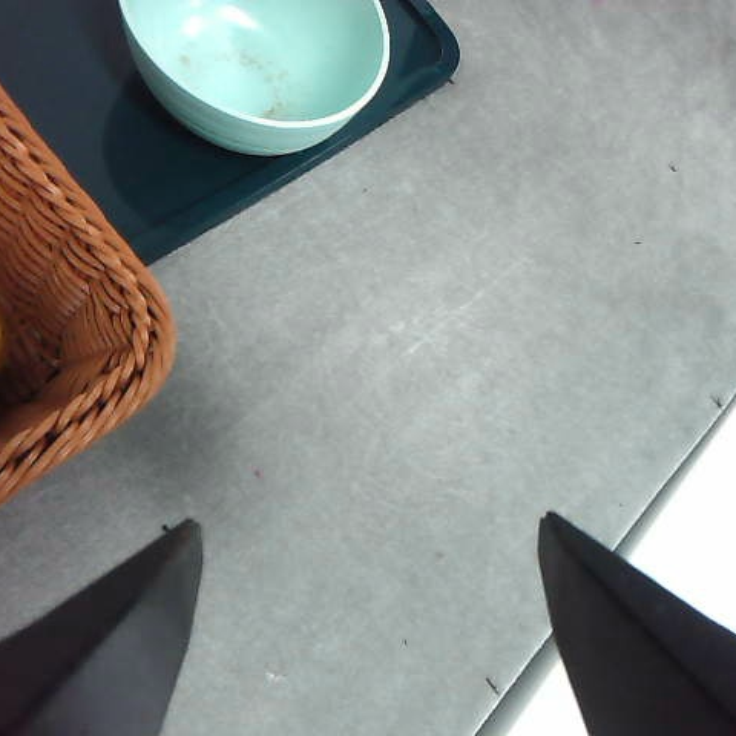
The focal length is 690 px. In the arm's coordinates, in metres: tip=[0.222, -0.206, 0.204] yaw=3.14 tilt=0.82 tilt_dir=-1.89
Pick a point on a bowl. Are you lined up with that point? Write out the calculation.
Bowl: pixel (256, 69)
Spot straight below the gripper: (235, 612)
Gap right in the picture ≈ -0.012 m, ignoring height (the point only appears right of the landing spot because of the viewpoint)
Gap up in the picture ≈ 0.263 m
Picture right, in the arm's axes = (cos(yaw), sin(yaw)) = (cos(3.14), sin(3.14)) = (-1.000, 0.002)
Picture up, in the arm's axes = (-sin(yaw), cos(yaw)) = (-0.002, -1.000)
Move = gap right × picture right + gap up × picture up = -0.012 × (-1.000, 0.002) + 0.263 × (-0.002, -1.000) = (0.011, -0.263) m
Goal = tip + move = (0.222, -0.206) + (0.011, -0.263) = (0.233, -0.469) m
Distance to move = √(0.011² + (-0.263)²) = 0.263 m
Lined up (within 0.02 m)? 0.263 ≥ 0.02, so no
